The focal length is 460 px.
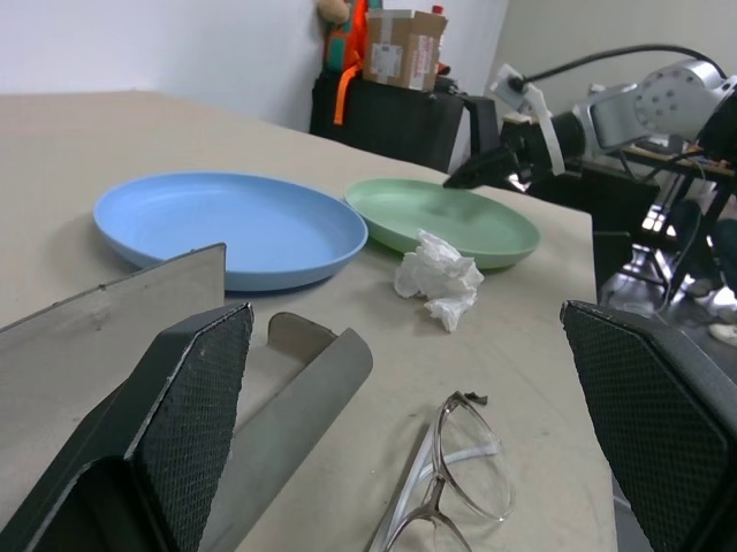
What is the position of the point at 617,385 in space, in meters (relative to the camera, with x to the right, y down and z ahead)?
(0.044, 0.018, 0.079)

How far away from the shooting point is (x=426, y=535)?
15.6cm

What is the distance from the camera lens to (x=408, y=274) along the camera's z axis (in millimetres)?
322

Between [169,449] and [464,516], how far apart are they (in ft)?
0.442

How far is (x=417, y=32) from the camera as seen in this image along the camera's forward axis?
41.42 inches

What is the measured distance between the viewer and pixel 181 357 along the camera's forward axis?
0.069 metres

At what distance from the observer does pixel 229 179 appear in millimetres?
432

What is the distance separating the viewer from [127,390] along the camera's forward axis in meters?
0.064

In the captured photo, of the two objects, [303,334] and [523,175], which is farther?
[523,175]

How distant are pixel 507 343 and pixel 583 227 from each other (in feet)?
1.054

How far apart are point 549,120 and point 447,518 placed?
1.289 ft

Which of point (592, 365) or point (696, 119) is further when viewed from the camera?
point (696, 119)

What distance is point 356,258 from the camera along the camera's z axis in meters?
0.355

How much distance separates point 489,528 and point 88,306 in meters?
0.164

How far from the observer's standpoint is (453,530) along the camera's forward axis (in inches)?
6.27

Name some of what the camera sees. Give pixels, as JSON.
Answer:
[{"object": "glasses", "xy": [449, 483]}]

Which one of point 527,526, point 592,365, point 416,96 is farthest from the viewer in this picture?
point 416,96

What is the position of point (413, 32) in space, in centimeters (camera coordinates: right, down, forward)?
(10.7, -58.2, 104.8)
